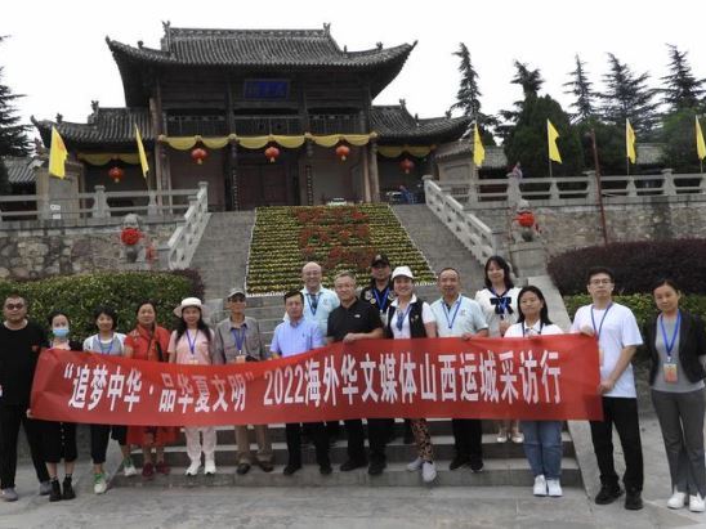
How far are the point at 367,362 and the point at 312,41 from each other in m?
26.5

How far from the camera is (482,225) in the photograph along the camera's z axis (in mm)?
13264

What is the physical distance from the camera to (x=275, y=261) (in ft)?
45.1

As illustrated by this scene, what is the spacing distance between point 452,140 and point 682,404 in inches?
939

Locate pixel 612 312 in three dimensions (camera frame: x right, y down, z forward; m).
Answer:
(1.94, 0.36, 4.44)

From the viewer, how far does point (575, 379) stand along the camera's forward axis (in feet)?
15.2

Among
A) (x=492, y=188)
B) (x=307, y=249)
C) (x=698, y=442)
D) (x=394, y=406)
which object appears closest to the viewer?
(x=698, y=442)

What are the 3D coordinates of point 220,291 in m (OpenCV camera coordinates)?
(-2.65, 0.54, 11.78)

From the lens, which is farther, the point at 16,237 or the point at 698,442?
the point at 16,237

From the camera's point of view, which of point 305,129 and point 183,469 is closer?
point 183,469

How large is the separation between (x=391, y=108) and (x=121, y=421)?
83.9ft

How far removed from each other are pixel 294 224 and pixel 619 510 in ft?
45.1

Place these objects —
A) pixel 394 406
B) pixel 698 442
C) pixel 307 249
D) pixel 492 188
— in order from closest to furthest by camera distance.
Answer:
pixel 698 442
pixel 394 406
pixel 307 249
pixel 492 188

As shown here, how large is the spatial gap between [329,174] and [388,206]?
843 centimetres

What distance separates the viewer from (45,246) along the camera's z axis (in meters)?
15.6

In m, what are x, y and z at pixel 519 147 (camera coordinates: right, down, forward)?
(7.31, -5.14, 25.99)

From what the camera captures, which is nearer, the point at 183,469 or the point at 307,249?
the point at 183,469

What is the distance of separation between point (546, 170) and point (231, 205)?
13638 mm

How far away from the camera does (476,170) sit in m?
25.4

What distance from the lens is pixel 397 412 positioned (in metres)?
5.06

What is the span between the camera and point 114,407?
17.3 ft

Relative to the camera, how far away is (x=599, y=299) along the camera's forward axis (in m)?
4.46

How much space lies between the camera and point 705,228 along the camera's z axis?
19692 millimetres
